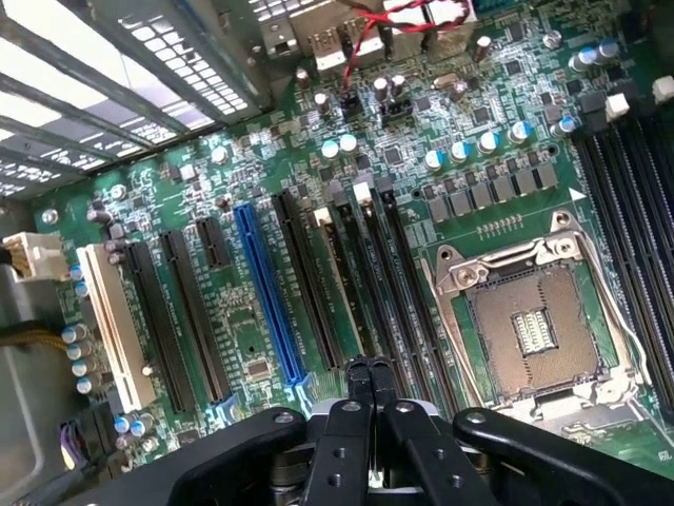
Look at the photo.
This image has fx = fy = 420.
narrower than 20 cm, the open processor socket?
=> Yes
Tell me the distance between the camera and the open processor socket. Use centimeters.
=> 20 cm
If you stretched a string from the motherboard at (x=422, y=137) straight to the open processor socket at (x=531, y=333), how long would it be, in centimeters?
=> 11 cm
